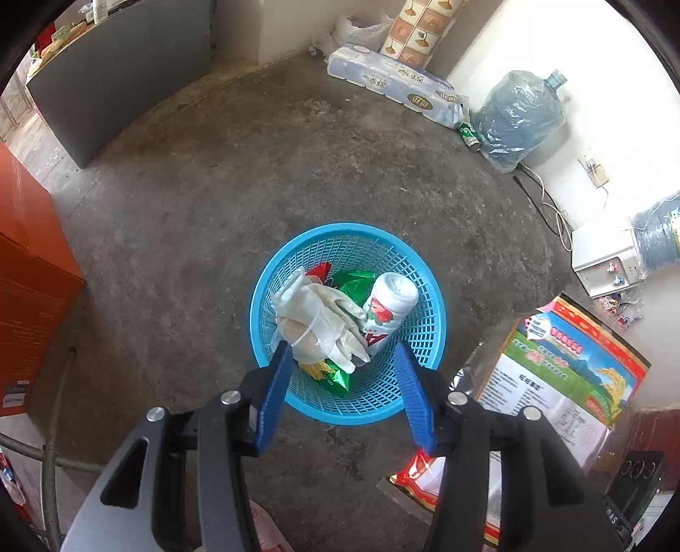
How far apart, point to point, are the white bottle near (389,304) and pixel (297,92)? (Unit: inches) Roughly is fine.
29 inches
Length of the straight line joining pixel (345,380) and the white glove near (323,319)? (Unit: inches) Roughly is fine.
4 inches
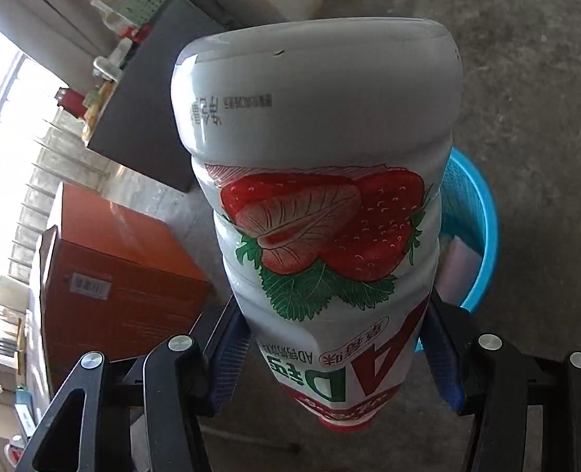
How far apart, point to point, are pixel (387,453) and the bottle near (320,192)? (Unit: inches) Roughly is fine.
22 inches
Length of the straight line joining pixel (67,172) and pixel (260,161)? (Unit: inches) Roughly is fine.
95 inches
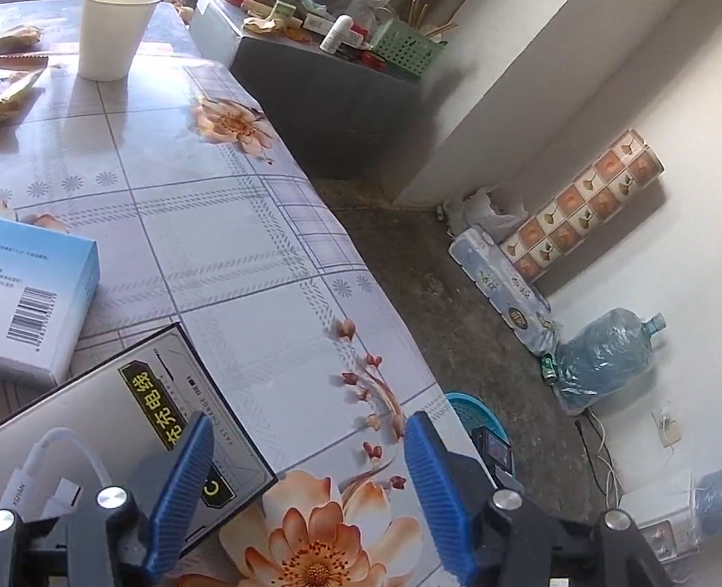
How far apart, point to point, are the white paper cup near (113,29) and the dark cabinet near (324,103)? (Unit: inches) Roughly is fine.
30 inches
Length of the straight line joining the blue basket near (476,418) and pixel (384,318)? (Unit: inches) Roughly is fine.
21 inches
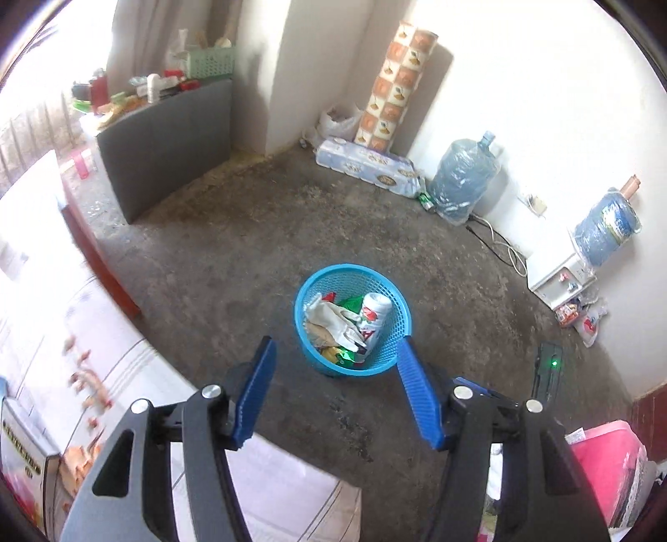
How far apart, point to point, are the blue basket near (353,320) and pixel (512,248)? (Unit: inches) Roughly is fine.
48 inches
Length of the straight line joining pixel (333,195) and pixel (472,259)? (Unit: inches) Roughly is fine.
27 inches
